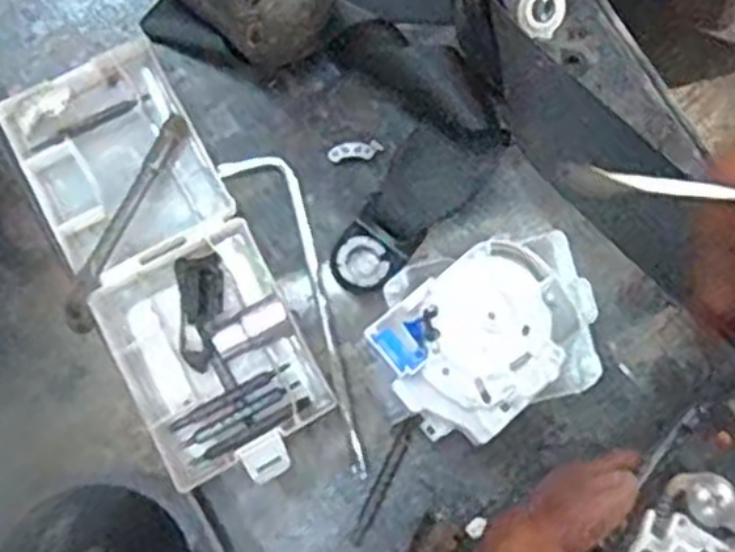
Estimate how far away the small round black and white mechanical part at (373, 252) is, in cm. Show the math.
Endpoints: (391, 235), (340, 286)
Physical size ≈ 3.8 cm
Size in pixels = √((391 − 340)² + (286 − 235)²) = 72 px
Focal length ≈ 920 px
Distance from the camera = focal length × physical size / size in pixels = 920 × 3.8 / 72 = 48.6 cm
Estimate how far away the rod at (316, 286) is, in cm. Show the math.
Endpoints: (224, 162), (366, 476)
Physical size ≈ 18.2 cm
Size in pixels = √((366 − 224)² + (476 − 162)²) = 345 px
Distance from the camera = focal length × physical size / size in pixels = 920 × 18.2 / 345 = 48.5 cm
